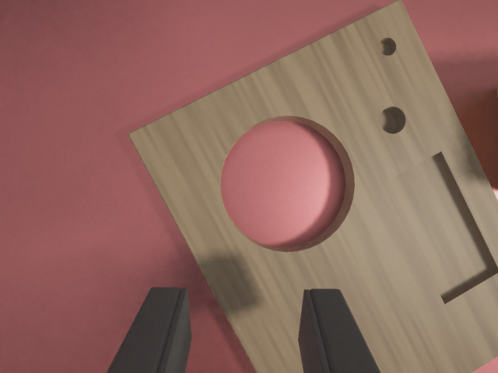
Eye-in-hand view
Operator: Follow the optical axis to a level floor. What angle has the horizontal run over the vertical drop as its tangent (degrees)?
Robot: 5
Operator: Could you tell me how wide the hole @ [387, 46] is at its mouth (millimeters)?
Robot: 7
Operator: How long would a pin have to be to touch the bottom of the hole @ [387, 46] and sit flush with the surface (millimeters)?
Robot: 4
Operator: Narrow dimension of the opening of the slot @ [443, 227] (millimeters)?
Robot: 25
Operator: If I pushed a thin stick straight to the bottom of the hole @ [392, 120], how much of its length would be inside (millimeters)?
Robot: 6
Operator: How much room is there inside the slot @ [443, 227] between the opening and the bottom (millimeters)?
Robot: 3
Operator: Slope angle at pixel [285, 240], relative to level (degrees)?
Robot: 0
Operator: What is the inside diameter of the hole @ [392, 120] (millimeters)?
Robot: 10
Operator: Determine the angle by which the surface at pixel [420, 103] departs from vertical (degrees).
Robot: 90
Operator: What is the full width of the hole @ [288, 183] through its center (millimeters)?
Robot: 48
